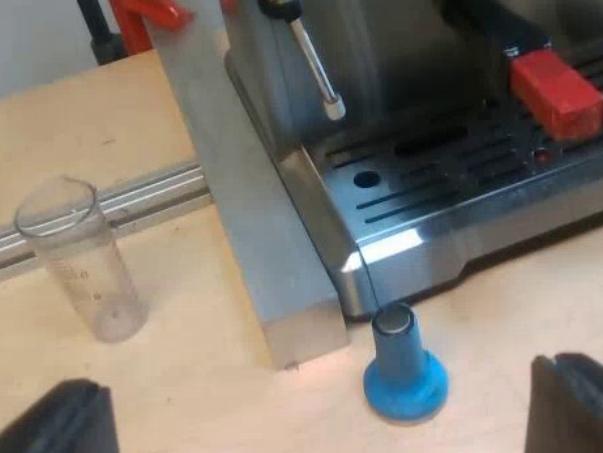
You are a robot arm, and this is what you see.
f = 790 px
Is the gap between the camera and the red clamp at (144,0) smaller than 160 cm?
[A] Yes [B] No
[A]
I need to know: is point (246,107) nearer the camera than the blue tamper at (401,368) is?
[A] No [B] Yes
[A]
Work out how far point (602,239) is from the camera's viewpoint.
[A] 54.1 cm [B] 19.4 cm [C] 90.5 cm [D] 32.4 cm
[A]
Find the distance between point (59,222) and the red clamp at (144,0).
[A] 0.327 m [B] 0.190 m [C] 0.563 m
[A]
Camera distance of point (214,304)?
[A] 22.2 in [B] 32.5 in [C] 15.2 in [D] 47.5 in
[A]
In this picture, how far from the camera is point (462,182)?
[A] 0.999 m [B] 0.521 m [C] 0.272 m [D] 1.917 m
[B]
